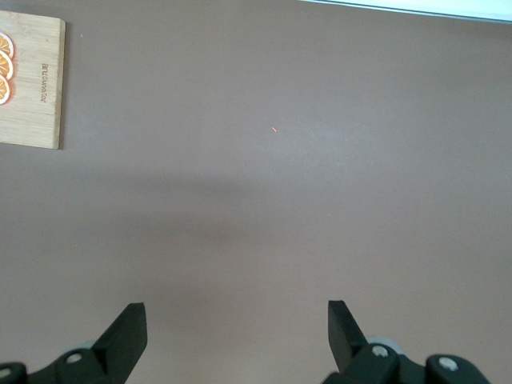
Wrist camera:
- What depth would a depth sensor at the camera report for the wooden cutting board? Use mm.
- about 576mm
